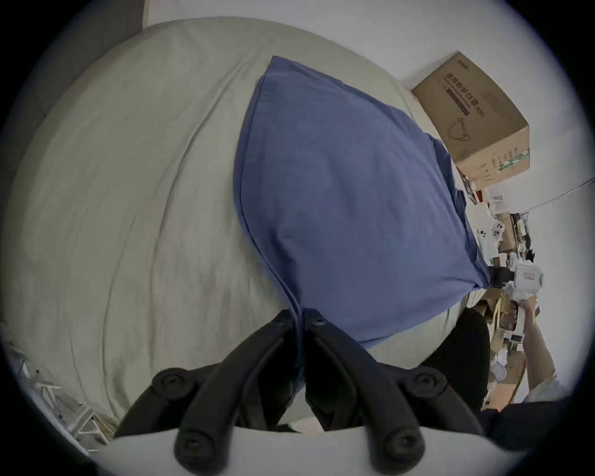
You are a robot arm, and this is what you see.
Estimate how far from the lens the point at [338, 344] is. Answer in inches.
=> 2.7 in.
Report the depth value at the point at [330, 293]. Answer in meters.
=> 0.158 m.
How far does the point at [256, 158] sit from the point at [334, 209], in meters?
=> 0.094 m.
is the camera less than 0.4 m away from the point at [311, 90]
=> Yes.
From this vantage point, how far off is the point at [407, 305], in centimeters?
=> 18.9 cm.
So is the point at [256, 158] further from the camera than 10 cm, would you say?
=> Yes.
